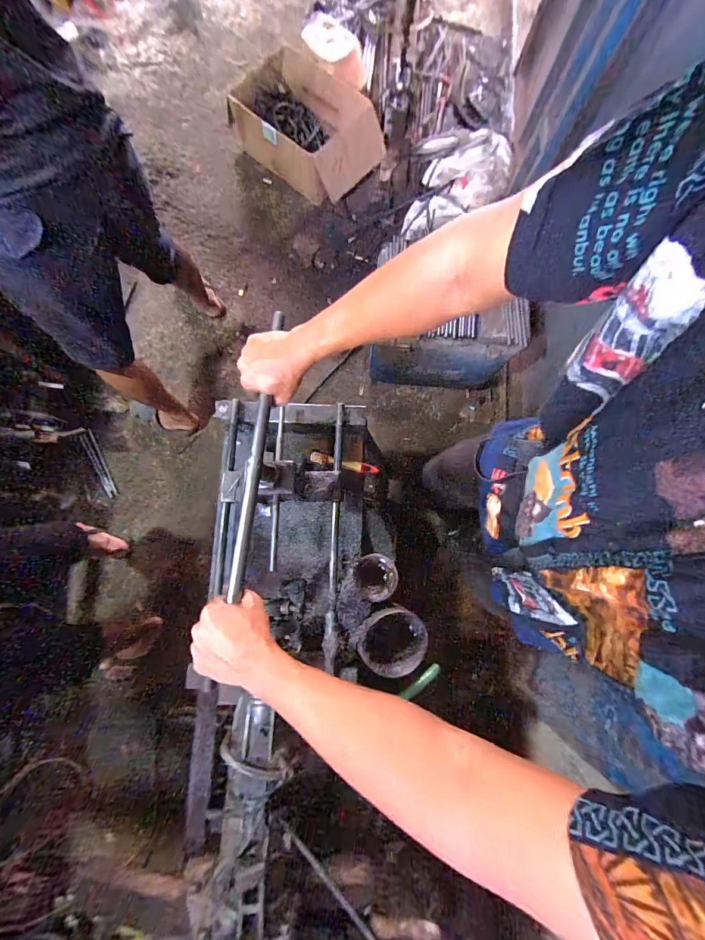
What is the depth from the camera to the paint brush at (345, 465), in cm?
73.8
